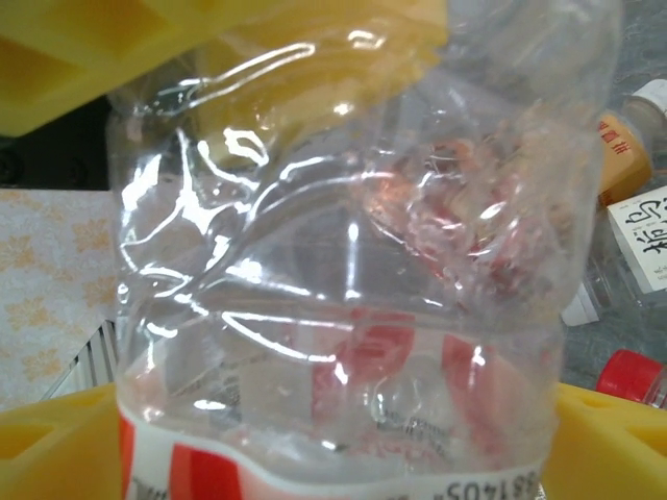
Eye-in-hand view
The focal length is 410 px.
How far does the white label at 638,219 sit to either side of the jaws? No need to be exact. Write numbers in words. Sixteen centimetres right.
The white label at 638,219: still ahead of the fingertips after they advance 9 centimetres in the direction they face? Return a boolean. True
